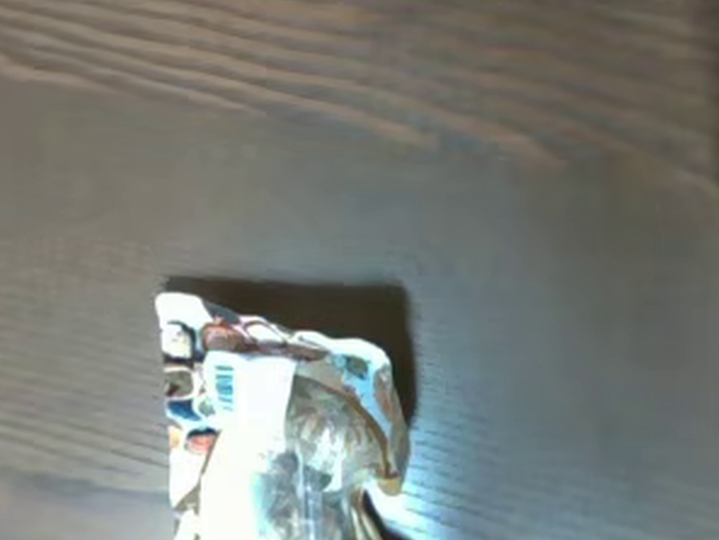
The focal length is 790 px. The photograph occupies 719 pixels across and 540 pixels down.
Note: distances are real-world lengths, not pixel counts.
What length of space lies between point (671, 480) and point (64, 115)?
1.092 feet

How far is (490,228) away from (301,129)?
0.320ft

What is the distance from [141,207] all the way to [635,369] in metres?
0.242

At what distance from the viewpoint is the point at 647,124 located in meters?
0.351

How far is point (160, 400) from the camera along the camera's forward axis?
381 millimetres

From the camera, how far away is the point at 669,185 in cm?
35.3

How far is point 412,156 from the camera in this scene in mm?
360

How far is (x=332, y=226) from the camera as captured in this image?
1.201 ft

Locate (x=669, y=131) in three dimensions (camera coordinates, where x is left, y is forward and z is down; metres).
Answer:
(-0.137, 0.351, -0.061)

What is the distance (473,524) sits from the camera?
1.233 ft

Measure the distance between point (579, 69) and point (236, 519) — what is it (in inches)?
10.17

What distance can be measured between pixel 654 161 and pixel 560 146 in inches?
1.66

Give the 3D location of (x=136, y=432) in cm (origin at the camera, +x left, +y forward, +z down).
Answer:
(11.0, 38.4, 8.0)

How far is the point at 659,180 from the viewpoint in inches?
13.90

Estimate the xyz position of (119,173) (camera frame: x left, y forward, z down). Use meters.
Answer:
(0.113, 0.371, -0.046)

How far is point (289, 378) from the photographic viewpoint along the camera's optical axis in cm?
34.0

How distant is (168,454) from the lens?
0.383 metres

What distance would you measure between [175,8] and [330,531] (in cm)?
24.5
